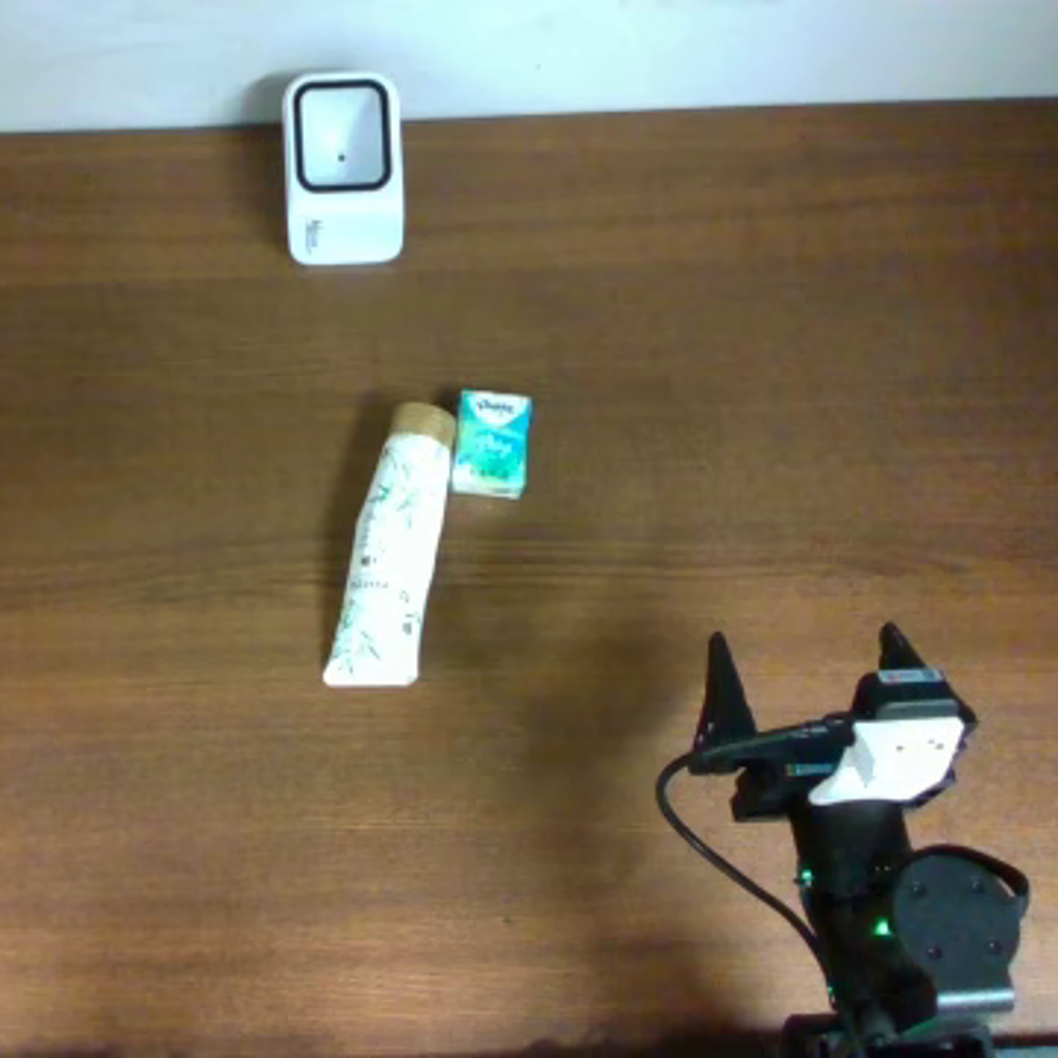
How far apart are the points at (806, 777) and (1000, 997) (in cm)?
14.4
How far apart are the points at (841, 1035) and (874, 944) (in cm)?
5.7
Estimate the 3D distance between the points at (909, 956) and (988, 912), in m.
0.040
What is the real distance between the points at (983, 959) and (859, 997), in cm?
9.3
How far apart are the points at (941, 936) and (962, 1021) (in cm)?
5.8
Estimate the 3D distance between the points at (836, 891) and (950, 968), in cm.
9.8
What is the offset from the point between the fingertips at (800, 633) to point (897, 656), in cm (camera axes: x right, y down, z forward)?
4.9, 1.2, -1.7
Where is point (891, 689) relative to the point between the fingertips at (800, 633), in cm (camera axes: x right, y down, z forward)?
5.0, 3.2, -0.5
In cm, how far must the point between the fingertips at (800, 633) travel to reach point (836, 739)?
8.4
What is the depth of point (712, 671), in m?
0.766
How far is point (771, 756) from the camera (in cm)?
70.1
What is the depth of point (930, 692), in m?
0.727
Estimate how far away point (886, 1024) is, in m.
0.624
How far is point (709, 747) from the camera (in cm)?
72.1
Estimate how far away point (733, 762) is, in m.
0.726
